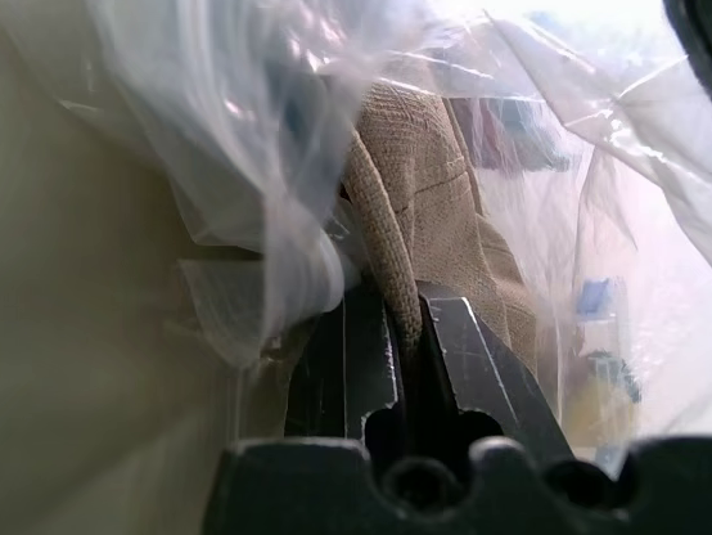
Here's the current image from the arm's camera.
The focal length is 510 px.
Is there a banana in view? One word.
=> No
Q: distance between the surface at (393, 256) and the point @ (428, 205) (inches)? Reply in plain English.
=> Roughly 1.6 inches.
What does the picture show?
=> A black gripper is closed around a tan woven fabric item, with clear plastic around it.
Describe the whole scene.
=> Dark gripper jaws at the bottom reach up to a piece of tan woven fabric in the middle. Crinkled, see-through plastic hangs over the top and right, with blurry coloured items behind it. A plain beige surface fills the left side.
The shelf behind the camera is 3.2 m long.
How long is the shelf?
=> The shelf is 3.2 m long.
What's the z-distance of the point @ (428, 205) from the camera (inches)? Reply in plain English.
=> That's 4.5 inches.
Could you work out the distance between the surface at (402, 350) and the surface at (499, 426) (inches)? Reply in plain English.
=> roughly 0.8 inches
